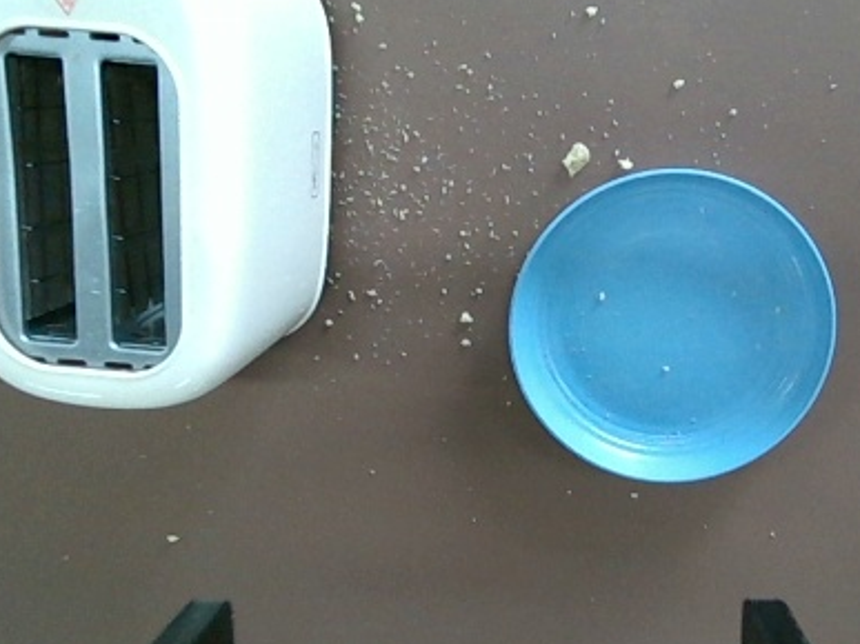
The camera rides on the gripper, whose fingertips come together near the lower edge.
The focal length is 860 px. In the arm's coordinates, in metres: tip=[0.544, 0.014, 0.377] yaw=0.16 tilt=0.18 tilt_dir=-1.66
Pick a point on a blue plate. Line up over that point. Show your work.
Blue plate: at (674, 300)
Going straight down, the gripper lands at: (553, 242)
Gap right in the image ≈ 0.073 m
Gap up in the image ≈ -0.041 m
Image right, in the arm's axes = (cos(yaw), sin(yaw)) = (cos(0.16), sin(0.16)) = (0.987, 0.159)
Image up, in the arm's axes = (-sin(yaw), cos(yaw)) = (-0.159, 0.987)
Move = gap right · image right + gap up · image up = 0.073 · (0.987, 0.159) + (-0.041) · (-0.159, 0.987) = (0.079, -0.029) m
New position = tip + move = (0.544, 0.014) + (0.079, -0.029) = (0.623, -0.015) m
Distance to move = √(0.079² + (-0.029)²) = 0.084 m
Lined up before moving (within 0.02 m)? 0.084 ≥ 0.02, so no
